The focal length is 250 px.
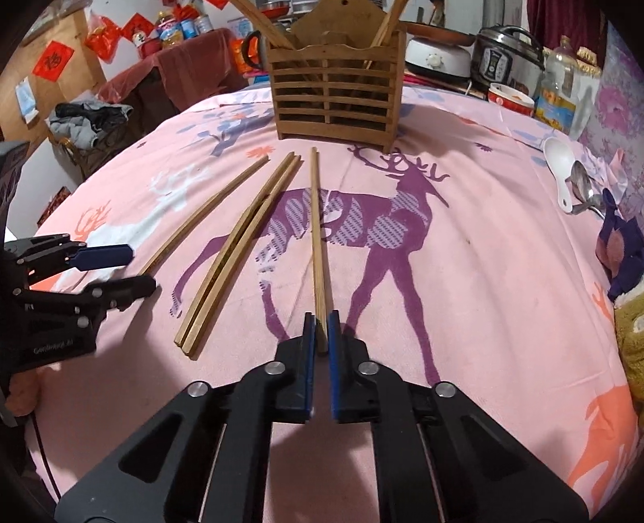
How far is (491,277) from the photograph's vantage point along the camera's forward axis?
132mm

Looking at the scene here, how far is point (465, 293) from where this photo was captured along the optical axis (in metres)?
0.128

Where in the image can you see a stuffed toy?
[628,282]

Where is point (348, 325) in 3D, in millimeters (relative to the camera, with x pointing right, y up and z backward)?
(14, -36, -125)

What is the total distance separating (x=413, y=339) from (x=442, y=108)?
40.2 cm

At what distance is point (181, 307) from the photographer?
0.444ft

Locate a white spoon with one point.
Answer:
(560, 169)

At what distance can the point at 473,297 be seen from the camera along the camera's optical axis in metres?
0.125

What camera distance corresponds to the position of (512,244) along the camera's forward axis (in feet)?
0.476

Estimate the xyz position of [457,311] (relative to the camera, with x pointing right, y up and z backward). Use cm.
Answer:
(7.5, -3.0, -12.2)

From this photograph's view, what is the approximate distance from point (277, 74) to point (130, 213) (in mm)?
224

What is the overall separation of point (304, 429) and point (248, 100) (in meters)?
0.555

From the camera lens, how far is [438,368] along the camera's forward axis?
10.3 centimetres

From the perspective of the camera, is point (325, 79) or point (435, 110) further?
point (435, 110)

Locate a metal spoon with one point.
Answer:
(584,189)

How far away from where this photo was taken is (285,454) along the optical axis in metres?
0.084

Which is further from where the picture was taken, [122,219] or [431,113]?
[431,113]

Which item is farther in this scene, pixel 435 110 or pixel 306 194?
pixel 435 110

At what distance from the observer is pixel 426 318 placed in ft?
0.400

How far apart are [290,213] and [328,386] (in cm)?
12.6
